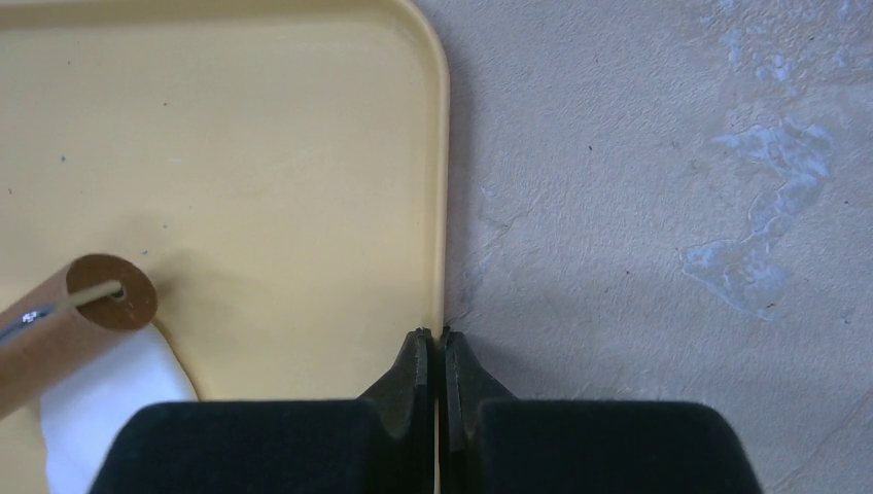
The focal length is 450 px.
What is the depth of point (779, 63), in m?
0.127
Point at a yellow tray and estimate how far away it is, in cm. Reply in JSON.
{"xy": [225, 126], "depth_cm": 15.9}
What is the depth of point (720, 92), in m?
0.131
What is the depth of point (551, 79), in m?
0.139
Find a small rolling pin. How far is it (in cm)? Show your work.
Position in the image: (92, 304)
Edge pixels: (35, 288), (83, 363)
Apparent size = √((83 − 35)² + (363 − 288)²) = 89 px
Physical size ≈ 2.8 cm
Distance = focal length × physical size ÷ apparent size = 450 × 2.8 ÷ 89 = 14.2 cm
